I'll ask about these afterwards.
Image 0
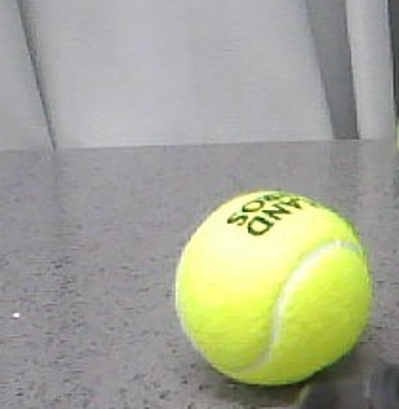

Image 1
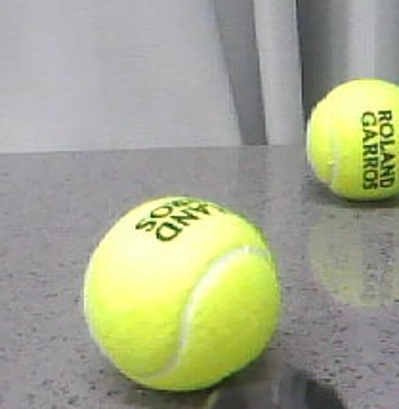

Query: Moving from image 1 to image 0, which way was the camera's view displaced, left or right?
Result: left
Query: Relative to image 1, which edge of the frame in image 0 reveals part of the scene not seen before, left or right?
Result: left
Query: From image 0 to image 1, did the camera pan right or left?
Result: right
